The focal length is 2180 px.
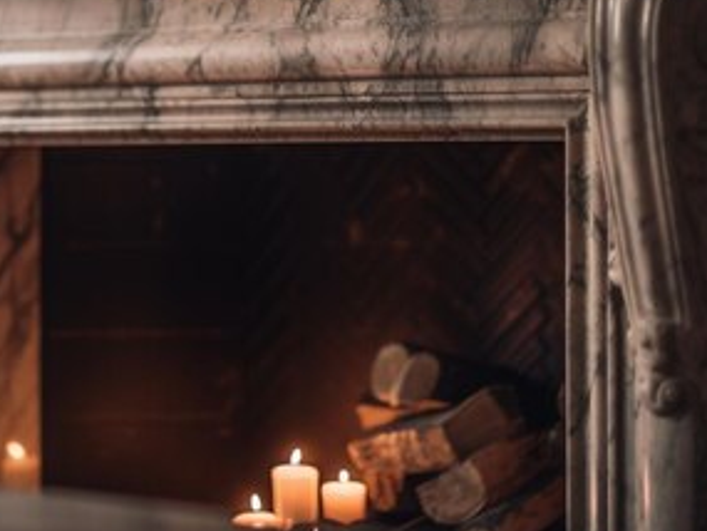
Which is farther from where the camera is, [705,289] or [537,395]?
[537,395]

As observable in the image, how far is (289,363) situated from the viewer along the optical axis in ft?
12.7

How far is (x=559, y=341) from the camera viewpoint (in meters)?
3.56

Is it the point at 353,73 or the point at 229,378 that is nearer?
the point at 353,73

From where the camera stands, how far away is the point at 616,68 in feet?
8.57

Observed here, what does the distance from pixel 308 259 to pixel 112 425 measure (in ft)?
1.52

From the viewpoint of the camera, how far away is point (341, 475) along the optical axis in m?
3.54

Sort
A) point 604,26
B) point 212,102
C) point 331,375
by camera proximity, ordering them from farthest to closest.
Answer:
1. point 331,375
2. point 212,102
3. point 604,26

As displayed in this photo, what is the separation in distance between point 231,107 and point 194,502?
981 mm

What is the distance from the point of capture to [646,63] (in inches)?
102

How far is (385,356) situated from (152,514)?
2.49m

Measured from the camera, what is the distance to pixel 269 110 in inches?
123

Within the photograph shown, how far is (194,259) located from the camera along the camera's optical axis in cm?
390

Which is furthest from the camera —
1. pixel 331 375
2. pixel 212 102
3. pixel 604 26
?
pixel 331 375

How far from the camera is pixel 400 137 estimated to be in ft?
9.85

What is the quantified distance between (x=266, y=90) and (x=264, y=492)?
103cm

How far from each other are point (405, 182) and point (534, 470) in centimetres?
56

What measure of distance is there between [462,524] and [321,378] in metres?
0.50

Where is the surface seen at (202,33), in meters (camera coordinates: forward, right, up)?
(3.18, -0.22, 0.34)

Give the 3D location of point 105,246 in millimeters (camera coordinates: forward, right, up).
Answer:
(3864, -440, 33)

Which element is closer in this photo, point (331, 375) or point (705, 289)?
point (705, 289)

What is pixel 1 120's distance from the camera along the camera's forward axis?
3.53 meters

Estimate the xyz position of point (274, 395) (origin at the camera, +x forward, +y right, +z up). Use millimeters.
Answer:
(3881, -141, -231)
